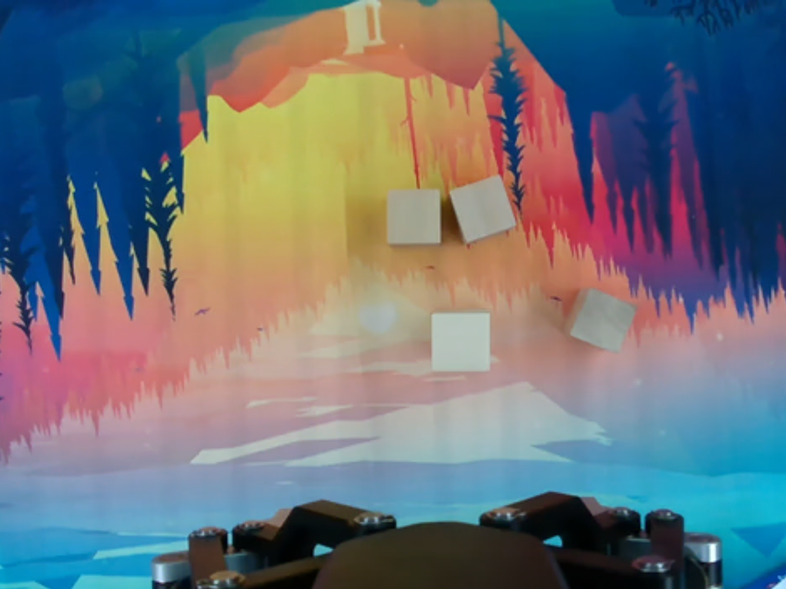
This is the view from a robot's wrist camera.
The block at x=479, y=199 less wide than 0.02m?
No
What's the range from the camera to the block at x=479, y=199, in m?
About 0.418m from the camera.
